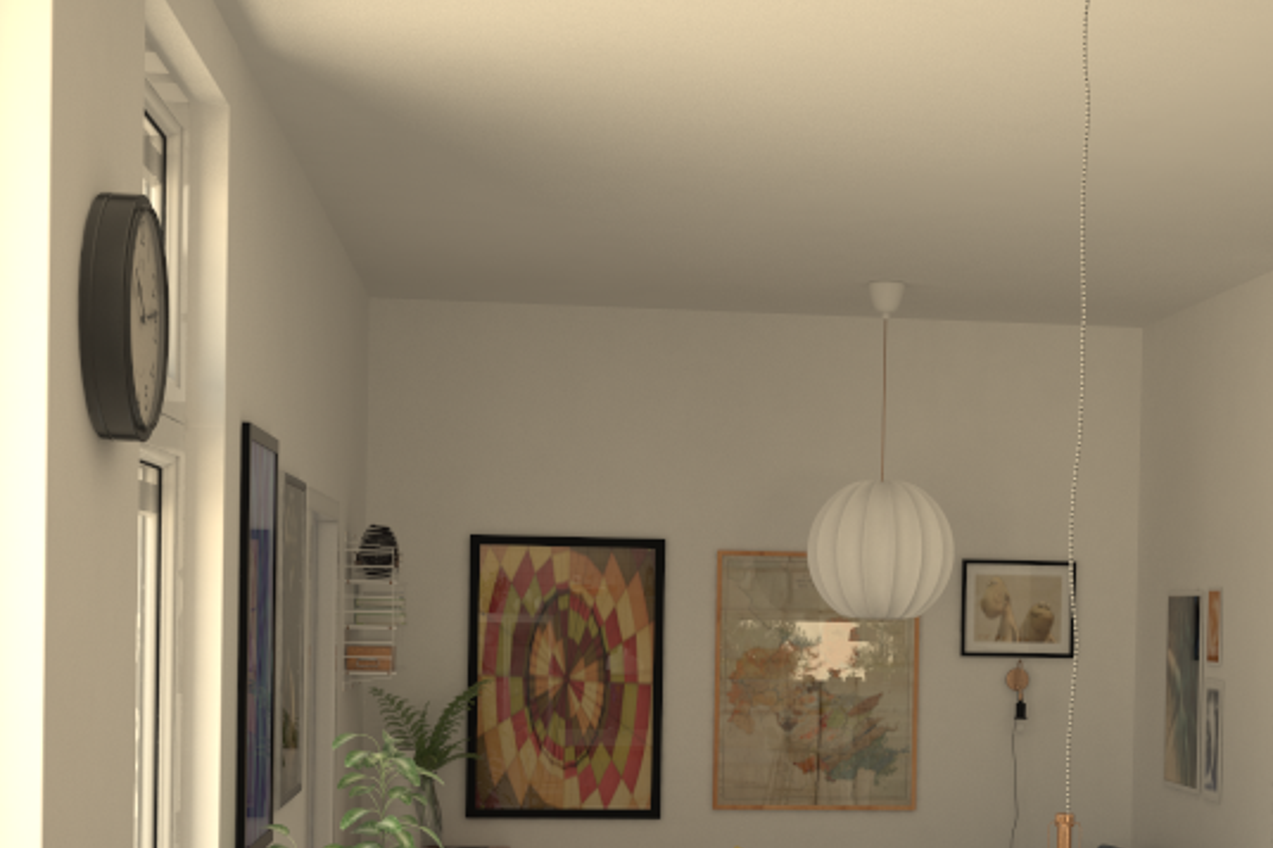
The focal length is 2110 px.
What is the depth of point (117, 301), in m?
3.139
